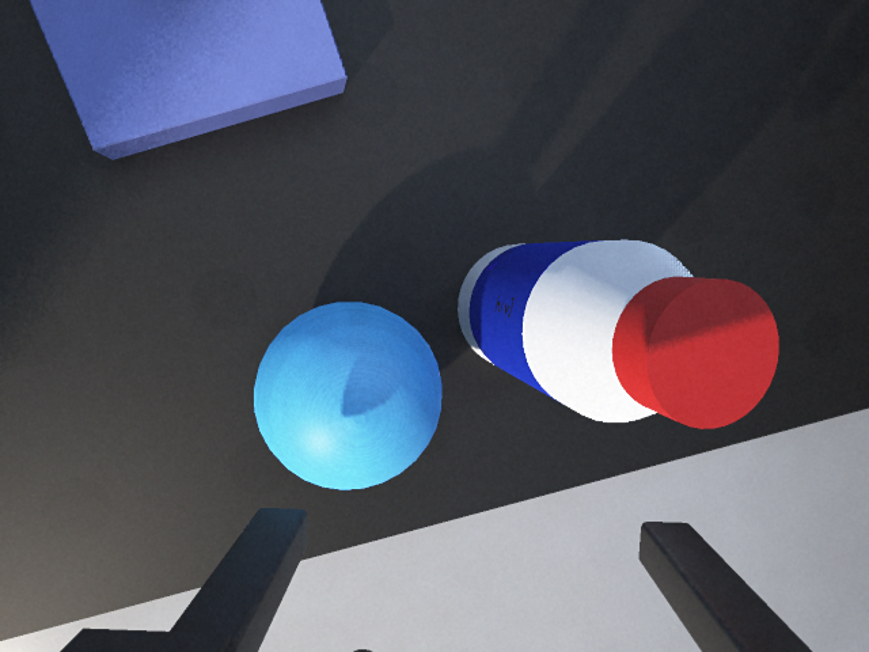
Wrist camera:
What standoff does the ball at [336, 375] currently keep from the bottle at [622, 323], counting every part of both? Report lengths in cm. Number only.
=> 1.8
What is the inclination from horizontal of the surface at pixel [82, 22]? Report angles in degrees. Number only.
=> 0
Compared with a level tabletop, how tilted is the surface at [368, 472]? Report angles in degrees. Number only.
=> 39
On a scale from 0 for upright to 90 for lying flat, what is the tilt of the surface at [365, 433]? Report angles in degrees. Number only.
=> 81
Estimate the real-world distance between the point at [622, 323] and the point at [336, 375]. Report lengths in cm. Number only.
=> 7.3
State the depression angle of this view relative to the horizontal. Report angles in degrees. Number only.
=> 75
